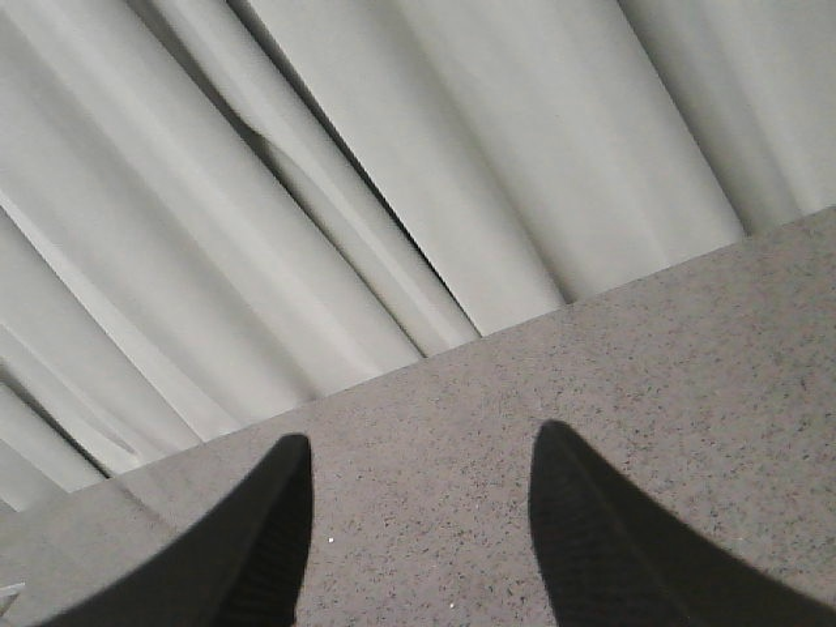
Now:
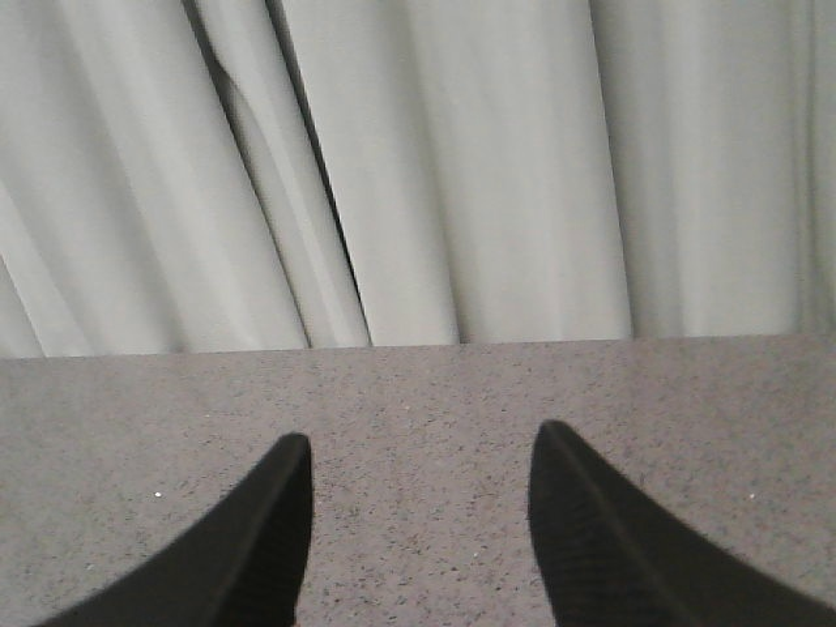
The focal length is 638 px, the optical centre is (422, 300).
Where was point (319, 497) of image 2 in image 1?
[474, 500]
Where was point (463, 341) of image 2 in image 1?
[568, 302]
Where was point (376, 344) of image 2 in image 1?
[485, 333]
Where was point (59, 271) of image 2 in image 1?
[186, 364]
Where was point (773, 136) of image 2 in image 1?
out of view
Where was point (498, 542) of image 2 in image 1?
[665, 496]
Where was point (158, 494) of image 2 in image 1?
[331, 539]
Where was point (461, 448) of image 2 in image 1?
[599, 410]
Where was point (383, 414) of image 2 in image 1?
[511, 400]
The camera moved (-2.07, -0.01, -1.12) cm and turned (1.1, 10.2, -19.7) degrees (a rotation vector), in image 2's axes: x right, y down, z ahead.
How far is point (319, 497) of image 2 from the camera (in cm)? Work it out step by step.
Same point in image 1: (474, 500)
Lens distortion: small
With the camera's turn undone = (474, 500) rotated by (-1.1, -10.2, 19.7) degrees = (288, 502)
Shift in x = 288 - 319 = -31 px
Pixels from centre = 288 - 422 = -134 px
Depth = (focal length * move right - pixels from centre * move ahead) / shift = (638 * (-2.07) - (-134) * (-1.12)) / (-31) = (-1320.66 - 150.08) / (-31) = -1470.74 / (-31) = 47.4 cm
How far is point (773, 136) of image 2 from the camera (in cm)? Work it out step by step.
Same point in image 1: out of view, so can't triangulate
Depth ≈ 50.1 cm
